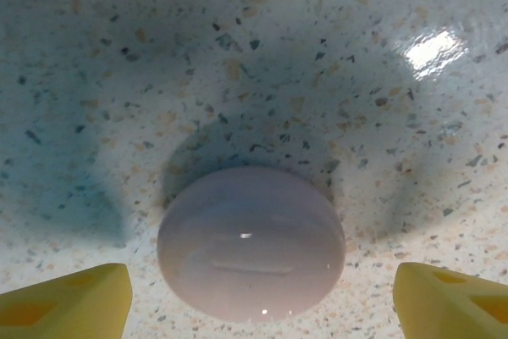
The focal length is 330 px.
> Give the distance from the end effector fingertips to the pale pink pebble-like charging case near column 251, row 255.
16 mm
